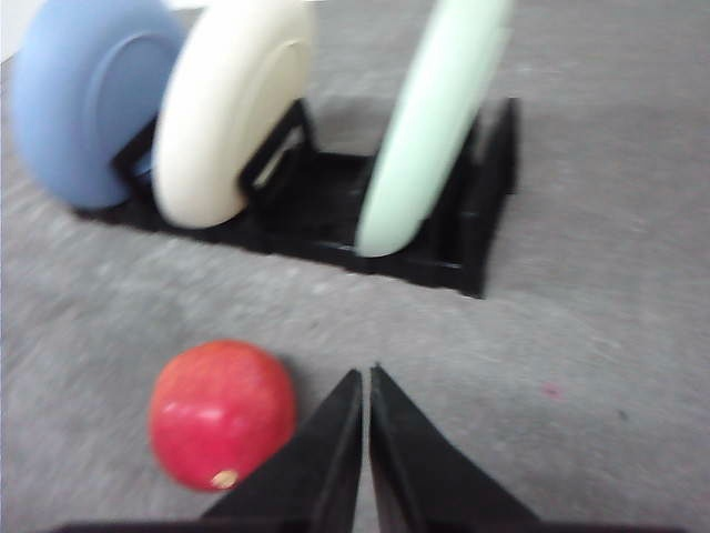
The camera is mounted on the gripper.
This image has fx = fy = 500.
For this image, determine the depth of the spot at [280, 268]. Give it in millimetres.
396 mm

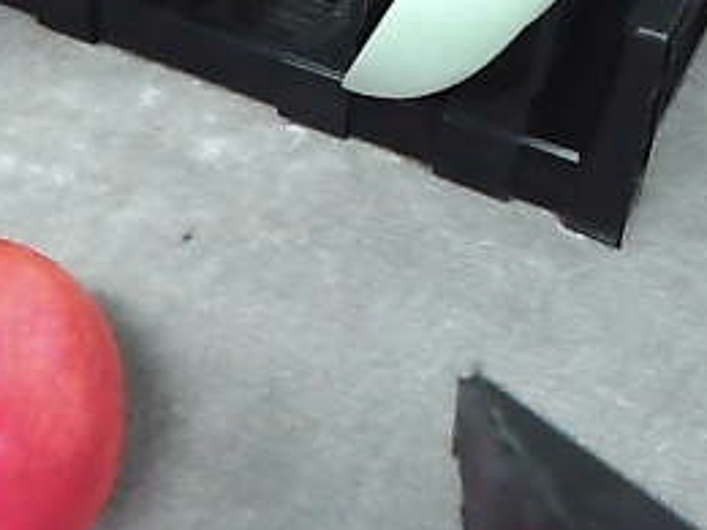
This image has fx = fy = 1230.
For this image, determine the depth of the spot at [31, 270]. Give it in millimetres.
268 mm

